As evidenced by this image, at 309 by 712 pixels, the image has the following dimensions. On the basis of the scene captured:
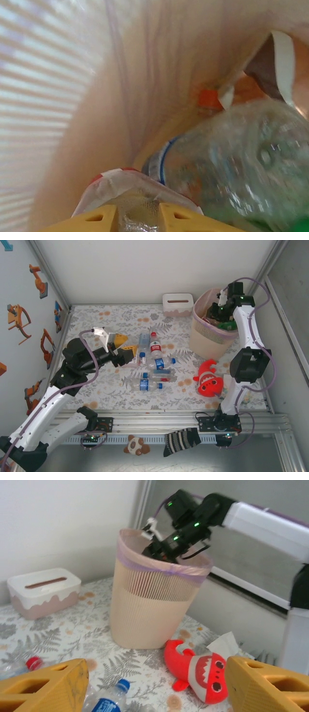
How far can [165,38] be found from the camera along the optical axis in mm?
132

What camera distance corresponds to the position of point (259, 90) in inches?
6.04

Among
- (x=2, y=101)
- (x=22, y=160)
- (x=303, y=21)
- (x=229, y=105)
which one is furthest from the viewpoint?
(x=229, y=105)

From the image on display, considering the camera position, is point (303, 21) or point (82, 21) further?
point (303, 21)

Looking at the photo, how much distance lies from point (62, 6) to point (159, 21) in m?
0.05

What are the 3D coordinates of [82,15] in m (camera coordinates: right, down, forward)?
(-0.026, -0.036, 0.089)

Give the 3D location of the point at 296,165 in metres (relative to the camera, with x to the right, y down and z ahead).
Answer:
(0.070, 0.025, 0.126)

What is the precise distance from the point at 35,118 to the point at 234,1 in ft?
0.36

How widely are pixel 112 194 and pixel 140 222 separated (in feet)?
0.05

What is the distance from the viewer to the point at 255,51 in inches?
6.07

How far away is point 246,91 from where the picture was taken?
0.16m

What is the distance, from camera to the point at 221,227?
0.07 metres

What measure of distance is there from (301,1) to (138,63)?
0.08m

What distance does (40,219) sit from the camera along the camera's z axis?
140mm

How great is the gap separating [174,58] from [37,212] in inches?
4.74

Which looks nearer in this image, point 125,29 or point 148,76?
point 125,29

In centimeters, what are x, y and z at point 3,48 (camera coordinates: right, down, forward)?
(-4.8, -2.2, 7.7)

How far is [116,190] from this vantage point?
92 mm

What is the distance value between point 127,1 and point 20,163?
84 millimetres

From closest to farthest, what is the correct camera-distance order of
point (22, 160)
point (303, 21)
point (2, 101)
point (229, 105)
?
point (2, 101)
point (22, 160)
point (303, 21)
point (229, 105)

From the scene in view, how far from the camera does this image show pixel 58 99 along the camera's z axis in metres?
0.11

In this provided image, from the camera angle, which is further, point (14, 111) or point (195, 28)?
point (195, 28)

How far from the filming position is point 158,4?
0.359 ft
